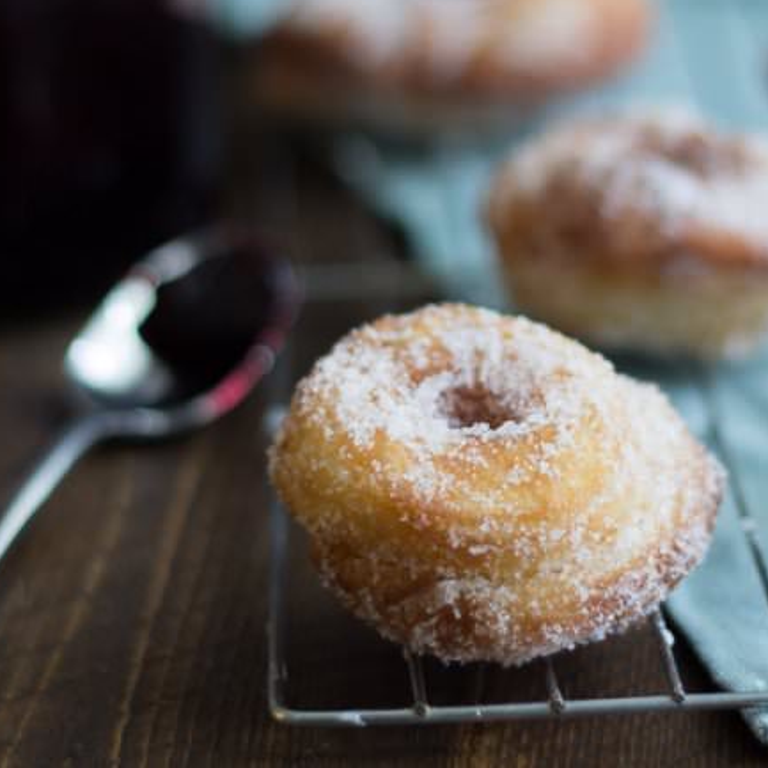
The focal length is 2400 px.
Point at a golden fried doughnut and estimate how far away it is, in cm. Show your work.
Position in the image: (490, 486)
Opposite edges: (281, 430), (706, 540)
Apparent size = sqrt((706 - 281)^2 + (540 - 430)^2) = 439 px
Physical size ≈ 7.2 cm
Distance = focal length * physical size / apparent size = 2400 * 7.2 / 439 = 39.4 cm
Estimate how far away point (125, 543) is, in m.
0.46
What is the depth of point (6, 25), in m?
0.51
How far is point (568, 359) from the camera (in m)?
0.41
